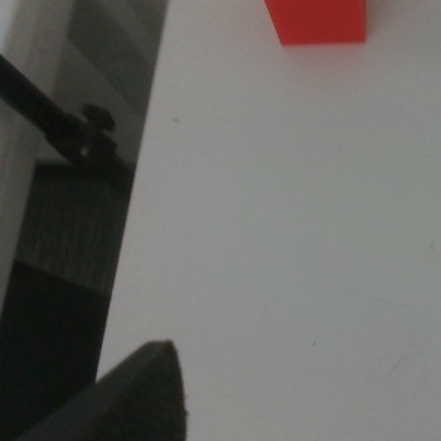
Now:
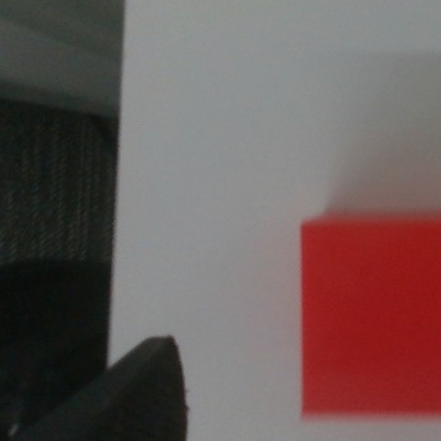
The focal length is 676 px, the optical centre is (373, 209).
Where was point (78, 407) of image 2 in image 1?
on the gripper
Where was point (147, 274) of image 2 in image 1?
[187, 51]
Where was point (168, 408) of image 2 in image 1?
on the gripper
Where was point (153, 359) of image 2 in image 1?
on the gripper
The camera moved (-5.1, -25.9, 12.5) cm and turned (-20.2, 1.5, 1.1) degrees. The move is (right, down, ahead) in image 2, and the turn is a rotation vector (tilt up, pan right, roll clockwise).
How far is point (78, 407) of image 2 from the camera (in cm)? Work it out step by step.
Match in image 1: it moves with the camera, so can't triangulate
Estimated depth ≈ 9.2 cm
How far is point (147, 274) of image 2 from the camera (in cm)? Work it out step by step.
Match in image 1: (187, 51)
Lens distortion: small
Without the rotation = (187, 51) rotated by (20.2, -1.5, -1.1) degrees = (129, -234)
Disparity in y = -234 − 274 = -508 px
Pixels from centre = -234 − 209 = -443 px
Depth = (focal length × move down − pixels from centre × move ahead) ÷ disparity = (676 × (-25.9) − (-443) × 12.5) ÷ (-508) = (-17508.4 − (-5537.5)) ÷ (-508) = -11970.9 ÷ (-508) = 23.6 cm
